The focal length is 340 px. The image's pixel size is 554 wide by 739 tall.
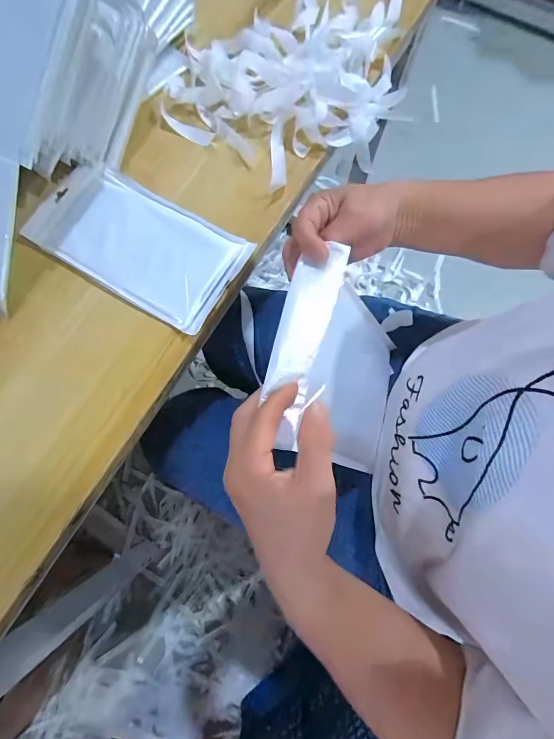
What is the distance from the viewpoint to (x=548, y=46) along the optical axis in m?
1.277

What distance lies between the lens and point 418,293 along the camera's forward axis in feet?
3.620

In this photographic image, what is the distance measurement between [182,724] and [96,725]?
215 millimetres

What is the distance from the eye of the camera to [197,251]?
39.7 cm

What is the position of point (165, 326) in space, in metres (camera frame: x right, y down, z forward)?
(-0.125, -0.049, 0.380)

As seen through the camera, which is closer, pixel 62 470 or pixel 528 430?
pixel 528 430

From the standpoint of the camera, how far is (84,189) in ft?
1.328

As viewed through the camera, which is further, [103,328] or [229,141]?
[229,141]

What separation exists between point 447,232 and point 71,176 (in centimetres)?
43.9

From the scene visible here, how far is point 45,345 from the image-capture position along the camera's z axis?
0.371m

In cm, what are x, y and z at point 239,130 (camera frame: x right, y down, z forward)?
(-4.8, -30.2, 42.5)

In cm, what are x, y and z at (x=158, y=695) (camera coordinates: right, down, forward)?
(-31.3, 86.4, 89.1)

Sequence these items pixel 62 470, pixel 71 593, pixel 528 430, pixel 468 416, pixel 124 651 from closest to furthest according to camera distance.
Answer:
pixel 528 430, pixel 468 416, pixel 62 470, pixel 71 593, pixel 124 651

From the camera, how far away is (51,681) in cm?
78.3

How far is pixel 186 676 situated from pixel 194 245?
3.477 feet

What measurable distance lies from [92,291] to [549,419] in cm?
44.2

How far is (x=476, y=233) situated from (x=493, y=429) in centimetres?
21.0

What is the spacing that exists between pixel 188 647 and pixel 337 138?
1.187 meters

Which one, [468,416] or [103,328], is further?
[103,328]

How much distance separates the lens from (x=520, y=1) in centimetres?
115.7

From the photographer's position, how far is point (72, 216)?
15.61 inches

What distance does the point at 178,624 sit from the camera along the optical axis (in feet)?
2.932

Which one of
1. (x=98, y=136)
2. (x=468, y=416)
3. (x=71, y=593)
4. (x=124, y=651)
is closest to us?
(x=468, y=416)
